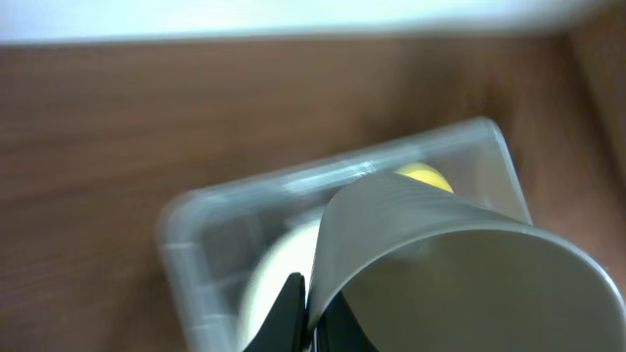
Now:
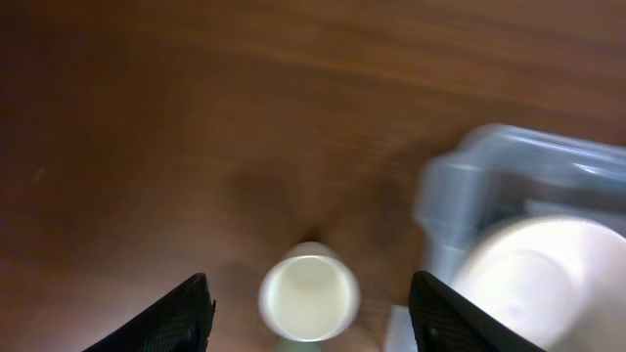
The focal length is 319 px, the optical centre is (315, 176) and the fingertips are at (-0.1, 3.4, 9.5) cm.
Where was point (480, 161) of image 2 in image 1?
[184, 235]
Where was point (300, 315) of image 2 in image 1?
out of view
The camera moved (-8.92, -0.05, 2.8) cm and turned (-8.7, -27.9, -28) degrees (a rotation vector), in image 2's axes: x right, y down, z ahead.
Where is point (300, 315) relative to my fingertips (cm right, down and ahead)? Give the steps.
Same point in image 1: out of view, so can't triangulate
Estimated depth ≈ 27.9 cm
Right of the camera = (x - centre x) * depth / focal length = (300 - 315) * 27.9 / 319 = -1.3 cm
Down from the camera = (y - centre y) * depth / focal length = (315 - 176) * 27.9 / 319 = 12.2 cm
Offset = (right, down, depth) - fingertips = (-1.3, 12.2, 27.9) - (-0.1, 3.4, 9.5) = (-1.2, 8.8, 18.4) cm
Would the fingertips close on that exact spot? no
